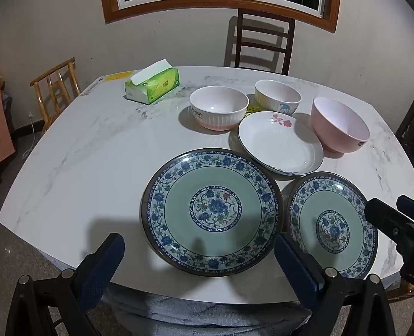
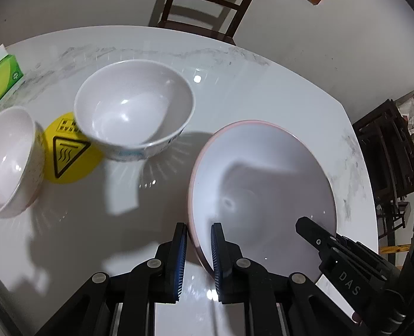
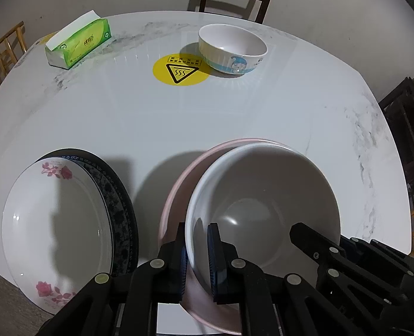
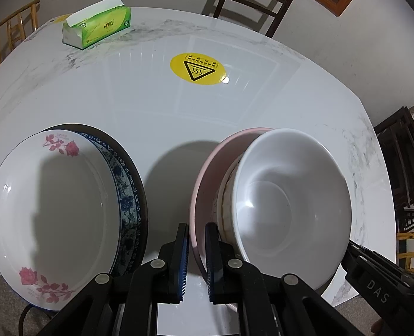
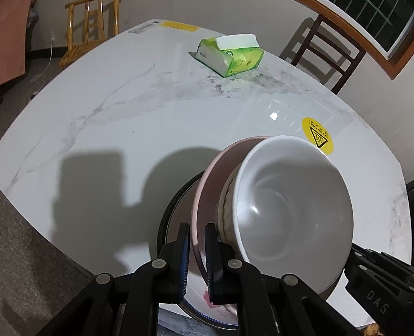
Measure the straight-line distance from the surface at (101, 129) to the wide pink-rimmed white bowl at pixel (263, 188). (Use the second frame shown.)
195 millimeters
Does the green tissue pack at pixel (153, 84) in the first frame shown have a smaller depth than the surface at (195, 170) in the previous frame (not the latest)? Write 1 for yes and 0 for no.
0
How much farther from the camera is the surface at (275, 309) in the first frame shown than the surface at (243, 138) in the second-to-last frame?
39 millimeters
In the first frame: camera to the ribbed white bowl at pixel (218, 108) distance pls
395 millimeters
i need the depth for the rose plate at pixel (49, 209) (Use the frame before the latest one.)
130 millimeters
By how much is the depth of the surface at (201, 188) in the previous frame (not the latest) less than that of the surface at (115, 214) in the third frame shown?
24 millimeters
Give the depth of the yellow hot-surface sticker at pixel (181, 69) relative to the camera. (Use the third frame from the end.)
273 millimeters
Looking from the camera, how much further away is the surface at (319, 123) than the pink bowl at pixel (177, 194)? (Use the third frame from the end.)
170 millimeters
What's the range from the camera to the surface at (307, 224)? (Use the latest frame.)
146 millimeters
